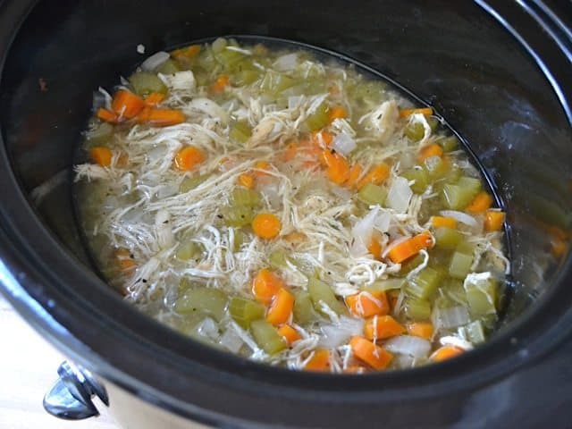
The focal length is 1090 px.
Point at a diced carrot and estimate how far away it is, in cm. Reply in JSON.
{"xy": [161, 117], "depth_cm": 62.7}
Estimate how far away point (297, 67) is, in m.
0.67
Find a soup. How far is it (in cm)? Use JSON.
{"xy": [290, 210], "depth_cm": 58.5}
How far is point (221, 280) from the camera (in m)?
0.55
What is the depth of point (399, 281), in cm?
56.5
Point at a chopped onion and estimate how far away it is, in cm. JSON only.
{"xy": [408, 346], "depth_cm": 54.2}
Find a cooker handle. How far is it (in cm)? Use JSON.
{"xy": [74, 393], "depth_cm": 50.1}
